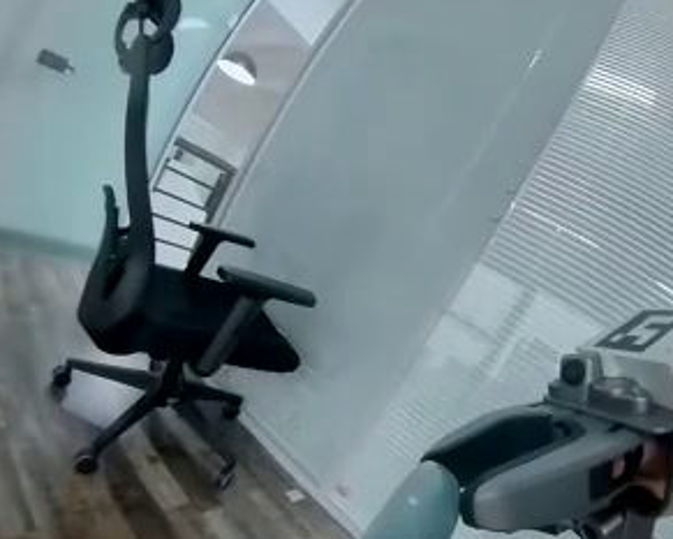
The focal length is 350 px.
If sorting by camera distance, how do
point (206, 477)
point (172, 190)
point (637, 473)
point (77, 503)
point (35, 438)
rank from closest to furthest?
point (637, 473) < point (77, 503) < point (35, 438) < point (206, 477) < point (172, 190)

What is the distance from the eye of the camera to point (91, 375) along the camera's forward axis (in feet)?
3.579

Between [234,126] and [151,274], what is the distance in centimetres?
207.9

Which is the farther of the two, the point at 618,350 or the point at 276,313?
the point at 276,313

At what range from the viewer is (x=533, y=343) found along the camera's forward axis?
2.872ft

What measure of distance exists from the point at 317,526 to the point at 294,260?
3.187 ft

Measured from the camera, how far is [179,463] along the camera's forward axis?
905mm

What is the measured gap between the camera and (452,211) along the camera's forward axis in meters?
1.108

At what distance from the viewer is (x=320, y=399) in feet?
3.800

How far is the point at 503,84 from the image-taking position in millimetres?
1142

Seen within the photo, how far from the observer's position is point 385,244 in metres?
1.196

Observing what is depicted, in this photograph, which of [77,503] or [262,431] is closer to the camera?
[77,503]

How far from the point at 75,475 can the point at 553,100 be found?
1.772 m

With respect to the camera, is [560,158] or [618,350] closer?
[618,350]

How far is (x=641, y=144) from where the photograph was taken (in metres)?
0.871

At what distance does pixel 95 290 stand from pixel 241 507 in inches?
28.62

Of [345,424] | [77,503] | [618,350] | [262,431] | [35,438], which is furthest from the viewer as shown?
[262,431]

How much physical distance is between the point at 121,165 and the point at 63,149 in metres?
0.367

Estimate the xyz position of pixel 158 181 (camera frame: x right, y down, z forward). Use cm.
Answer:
(-123.2, -66.3, 241.4)

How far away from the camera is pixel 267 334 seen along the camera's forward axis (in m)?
1.023

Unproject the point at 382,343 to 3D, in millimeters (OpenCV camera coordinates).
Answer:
(149, 233, 1099)

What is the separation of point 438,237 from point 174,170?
2181mm

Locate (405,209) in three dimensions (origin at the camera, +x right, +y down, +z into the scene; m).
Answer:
(0.228, -0.205, 1.192)
